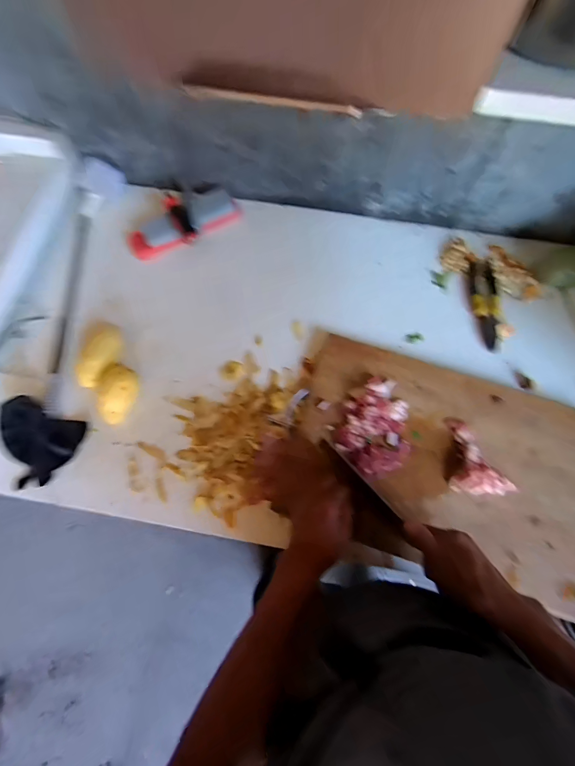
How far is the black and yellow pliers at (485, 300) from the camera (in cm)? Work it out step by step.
Edge pixels: (474, 261), (494, 351)
Actual size parallel to the image plane ≈ 18.7 cm
Apparent size = sqrt((494 - 474)^2 + (351 - 261)^2) = 92 px
Focal length ≈ 350 px
Distance from the camera = focal length * actual size / apparent size = 350 * 18.7 / 92 = 71.1 cm
